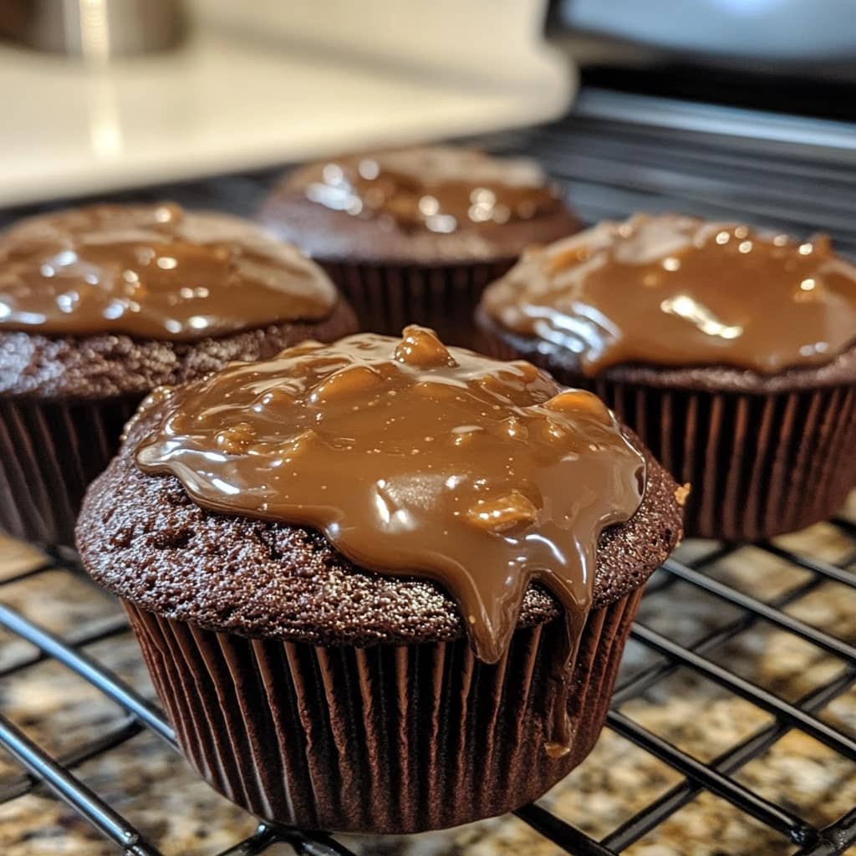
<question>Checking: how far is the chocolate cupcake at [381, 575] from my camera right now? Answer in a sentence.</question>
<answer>Relative to the camera, the chocolate cupcake at [381, 575] sits at a depth of 8.9 inches.</answer>
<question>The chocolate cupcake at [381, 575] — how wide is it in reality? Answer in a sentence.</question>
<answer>A gripper closing on the chocolate cupcake at [381, 575] needs an opening of about 2.9 inches.</answer>
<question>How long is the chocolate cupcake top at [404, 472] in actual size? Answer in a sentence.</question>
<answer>Taking its longest dimension, the chocolate cupcake top at [404, 472] measures about 2.8 inches.</answer>
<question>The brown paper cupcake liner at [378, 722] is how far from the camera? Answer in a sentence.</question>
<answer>The brown paper cupcake liner at [378, 722] sits 9.4 inches from the camera.</answer>
